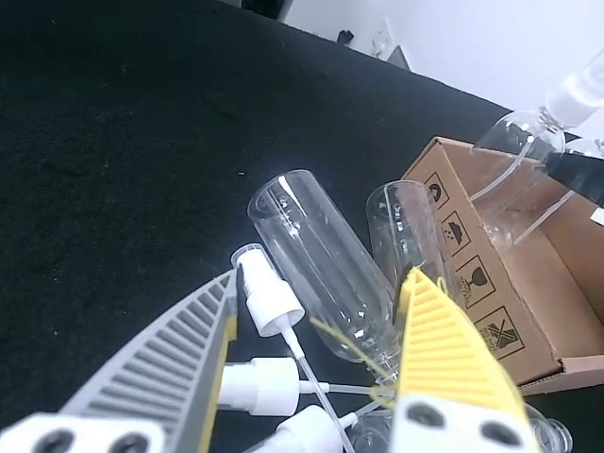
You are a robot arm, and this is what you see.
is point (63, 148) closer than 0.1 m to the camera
No.

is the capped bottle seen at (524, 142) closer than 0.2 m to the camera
No.

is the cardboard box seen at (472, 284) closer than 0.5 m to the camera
Yes.

